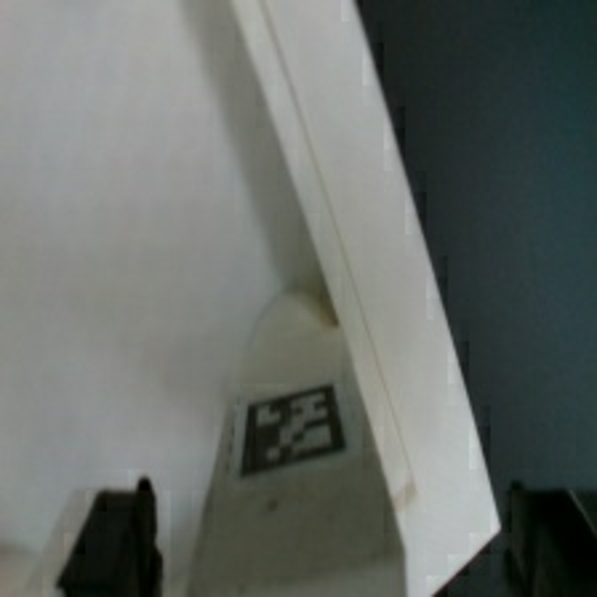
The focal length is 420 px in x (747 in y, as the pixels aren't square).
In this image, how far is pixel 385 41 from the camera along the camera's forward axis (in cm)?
13.6

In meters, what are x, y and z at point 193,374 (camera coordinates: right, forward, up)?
(-0.037, 0.143, -0.015)

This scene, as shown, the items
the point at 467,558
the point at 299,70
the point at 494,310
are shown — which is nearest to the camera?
the point at 299,70

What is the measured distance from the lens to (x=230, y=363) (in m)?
0.14

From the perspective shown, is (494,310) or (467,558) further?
(494,310)

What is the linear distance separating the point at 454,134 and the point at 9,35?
0.461ft

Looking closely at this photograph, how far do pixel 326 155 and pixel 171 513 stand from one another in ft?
0.30

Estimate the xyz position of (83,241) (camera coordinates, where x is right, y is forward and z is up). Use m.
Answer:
(-0.070, 0.136, 0.010)

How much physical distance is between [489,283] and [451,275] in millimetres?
13

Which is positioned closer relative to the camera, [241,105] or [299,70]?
[299,70]

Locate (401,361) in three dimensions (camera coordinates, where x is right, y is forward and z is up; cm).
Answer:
(2.8, 12.0, -1.1)

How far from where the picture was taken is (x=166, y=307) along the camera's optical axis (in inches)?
5.50

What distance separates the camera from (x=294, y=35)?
107 millimetres

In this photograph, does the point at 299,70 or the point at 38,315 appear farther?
the point at 38,315

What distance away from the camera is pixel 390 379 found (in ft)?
0.39

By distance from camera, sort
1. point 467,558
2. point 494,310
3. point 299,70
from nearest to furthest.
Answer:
point 299,70 → point 467,558 → point 494,310

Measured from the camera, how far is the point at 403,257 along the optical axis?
0.380 feet

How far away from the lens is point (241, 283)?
14.0cm

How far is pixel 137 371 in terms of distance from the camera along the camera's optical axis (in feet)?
0.47

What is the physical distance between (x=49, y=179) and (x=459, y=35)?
0.13m

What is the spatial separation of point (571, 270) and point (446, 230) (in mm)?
46

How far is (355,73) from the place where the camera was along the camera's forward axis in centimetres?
10.9
